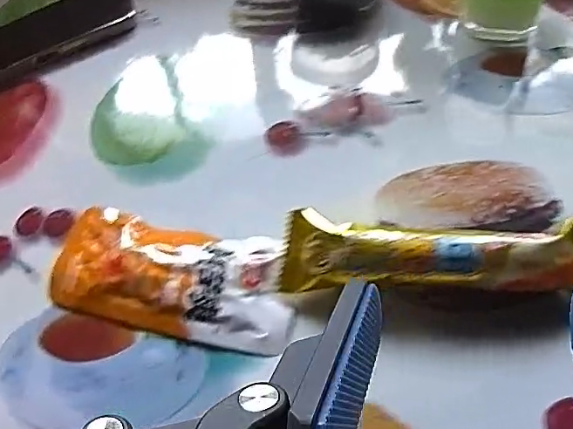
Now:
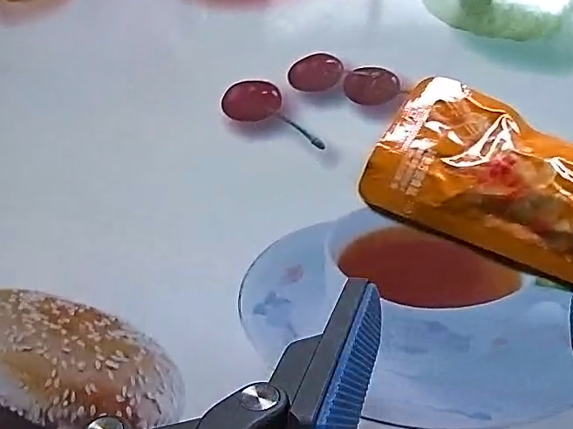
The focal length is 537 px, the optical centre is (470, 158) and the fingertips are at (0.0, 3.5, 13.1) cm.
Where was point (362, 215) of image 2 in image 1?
[51, 310]
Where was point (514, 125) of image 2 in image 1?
[133, 228]
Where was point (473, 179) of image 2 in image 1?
[101, 273]
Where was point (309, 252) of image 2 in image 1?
[25, 338]
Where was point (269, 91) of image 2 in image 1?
[4, 242]
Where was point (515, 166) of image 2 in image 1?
[123, 259]
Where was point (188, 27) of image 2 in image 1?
out of view
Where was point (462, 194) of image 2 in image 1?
[96, 285]
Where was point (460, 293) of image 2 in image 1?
[98, 350]
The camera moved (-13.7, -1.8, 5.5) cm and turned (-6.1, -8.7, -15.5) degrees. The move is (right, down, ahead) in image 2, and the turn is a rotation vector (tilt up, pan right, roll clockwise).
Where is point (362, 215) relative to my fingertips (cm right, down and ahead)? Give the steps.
Same point in image 1: (51, 310)
Lens distortion: too large to triangulate
Estimated depth ≈ 15.6 cm
Right of the camera = (x - centre x) · depth / focal length = (362 - 470) · 15.6 / 537 = -3.1 cm
Down from the camera = (y - centre y) · depth / focal length = (215 - 158) · 15.6 / 537 = 1.7 cm
Offset = (right, down, depth) - fingertips = (-3.1, 1.7, 15.6) - (0.0, 3.5, 13.1) = (-3.1, -1.8, 2.5) cm
Is that point where the fingertips would close? no
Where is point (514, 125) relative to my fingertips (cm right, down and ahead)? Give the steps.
Same point in image 1: (133, 228)
Lens distortion: too large to triangulate
Estimated depth ≈ 17.6 cm
Right of the camera = (x - centre x) · depth / focal length = (514 - 470) · 17.6 / 537 = 1.4 cm
Down from the camera = (y - centre y) · depth / focal length = (125 - 158) · 17.6 / 537 = -1.1 cm
Offset = (right, down, depth) - fingertips = (1.4, -1.1, 17.6) - (0.0, 3.5, 13.1) = (1.4, -4.6, 4.5) cm
Is that point where the fingertips would close? no
